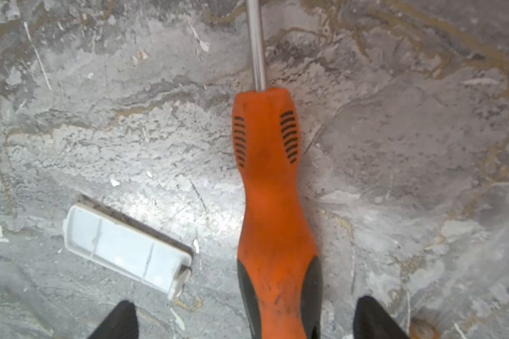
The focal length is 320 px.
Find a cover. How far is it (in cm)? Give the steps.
Location: (126, 251)
Edges: (65, 218), (187, 277)
Apparent size = √((187 - 65)² + (277 - 218)²) = 136 px
Physical size ≈ 6.3 cm
Distance = focal length · physical size / apparent size = 320 · 6.3 / 136 = 14.8 cm
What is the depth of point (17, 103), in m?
0.139
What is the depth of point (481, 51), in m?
0.099
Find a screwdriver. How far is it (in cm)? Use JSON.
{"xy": [273, 232], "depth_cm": 10.5}
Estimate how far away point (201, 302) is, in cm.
14.9
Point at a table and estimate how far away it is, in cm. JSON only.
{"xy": [496, 5], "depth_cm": 9.5}
